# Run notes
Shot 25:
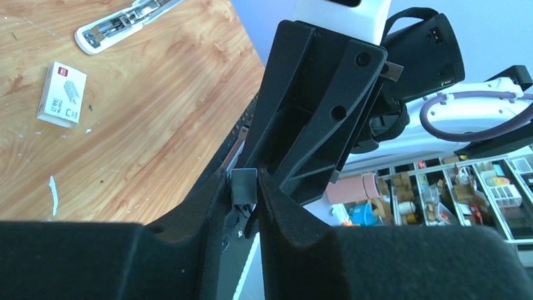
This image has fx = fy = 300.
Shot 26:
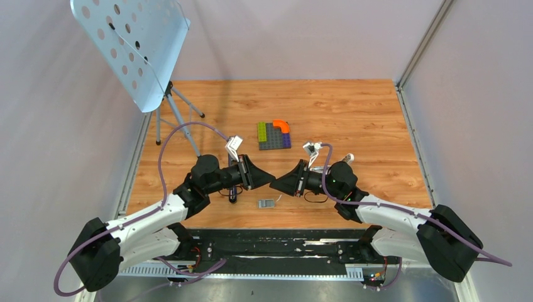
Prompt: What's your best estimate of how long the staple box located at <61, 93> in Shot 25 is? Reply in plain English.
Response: End to end, the staple box located at <61, 93> in Shot 25 spans about 5.7 cm.

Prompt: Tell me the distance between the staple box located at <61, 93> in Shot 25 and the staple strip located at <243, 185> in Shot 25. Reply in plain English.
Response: Measured in 3D, the distance from the staple box located at <61, 93> in Shot 25 to the staple strip located at <243, 185> in Shot 25 is 22.1 cm.

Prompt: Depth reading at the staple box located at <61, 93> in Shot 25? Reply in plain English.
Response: From where the picture was taken, the staple box located at <61, 93> in Shot 25 is about 27.2 cm away.

